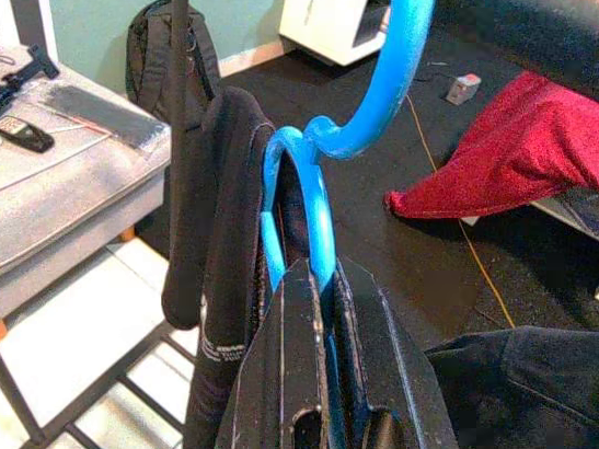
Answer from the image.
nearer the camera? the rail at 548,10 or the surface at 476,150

That would be the rail at 548,10.

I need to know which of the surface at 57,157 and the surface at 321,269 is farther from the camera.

That would be the surface at 57,157.

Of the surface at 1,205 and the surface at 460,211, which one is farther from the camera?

The more distant is the surface at 460,211.

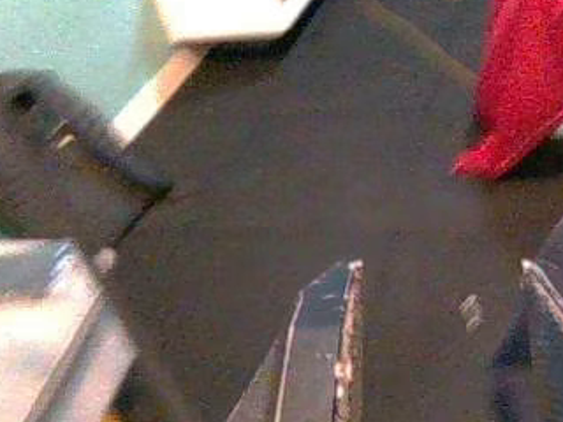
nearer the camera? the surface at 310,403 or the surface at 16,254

That would be the surface at 310,403.

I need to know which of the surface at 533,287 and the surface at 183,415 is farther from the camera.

That would be the surface at 183,415.

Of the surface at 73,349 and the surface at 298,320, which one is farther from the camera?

The more distant is the surface at 73,349.

